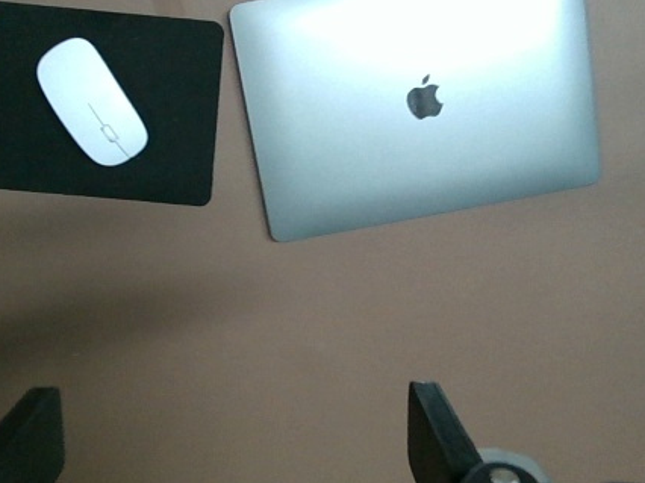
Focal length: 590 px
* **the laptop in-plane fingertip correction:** 0.14 metres right, 0.10 metres up
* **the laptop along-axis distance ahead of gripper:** 0.36 metres
